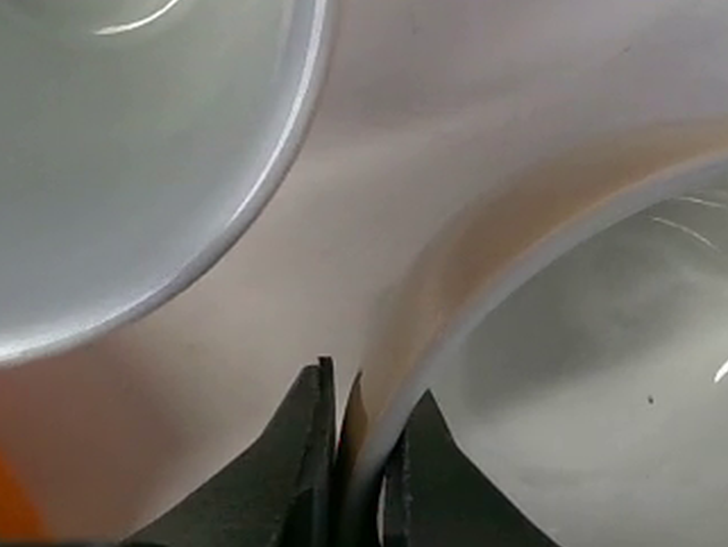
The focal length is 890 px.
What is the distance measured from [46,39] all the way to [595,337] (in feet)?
0.378

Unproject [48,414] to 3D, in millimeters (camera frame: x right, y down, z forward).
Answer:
(-63, 28, 179)

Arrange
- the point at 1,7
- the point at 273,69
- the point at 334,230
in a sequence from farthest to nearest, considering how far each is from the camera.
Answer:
1. the point at 334,230
2. the point at 1,7
3. the point at 273,69

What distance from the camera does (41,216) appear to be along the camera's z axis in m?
0.084

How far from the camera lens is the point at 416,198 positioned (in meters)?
0.169

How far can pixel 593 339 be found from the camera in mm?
177

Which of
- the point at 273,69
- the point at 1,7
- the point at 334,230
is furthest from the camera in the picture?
the point at 334,230

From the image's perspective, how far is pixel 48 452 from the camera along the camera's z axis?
18.3 centimetres

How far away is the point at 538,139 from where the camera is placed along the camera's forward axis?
0.546ft

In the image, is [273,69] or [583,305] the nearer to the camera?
[273,69]

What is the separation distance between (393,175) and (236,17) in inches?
1.57

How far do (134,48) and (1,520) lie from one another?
7.9cm

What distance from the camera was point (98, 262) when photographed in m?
0.079

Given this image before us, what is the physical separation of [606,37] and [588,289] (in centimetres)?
4.8

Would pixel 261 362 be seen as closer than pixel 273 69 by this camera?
No

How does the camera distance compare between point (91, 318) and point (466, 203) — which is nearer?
point (91, 318)

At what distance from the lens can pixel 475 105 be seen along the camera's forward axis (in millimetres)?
163

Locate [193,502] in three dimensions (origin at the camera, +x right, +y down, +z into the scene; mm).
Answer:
(-17, 23, 90)

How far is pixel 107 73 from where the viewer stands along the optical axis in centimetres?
15.5

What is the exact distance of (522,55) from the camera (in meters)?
0.160

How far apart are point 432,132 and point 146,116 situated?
0.168 feet

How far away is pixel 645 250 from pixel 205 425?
9.5 centimetres

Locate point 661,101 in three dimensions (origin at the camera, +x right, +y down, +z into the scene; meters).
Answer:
(0.056, -0.033, 0.166)
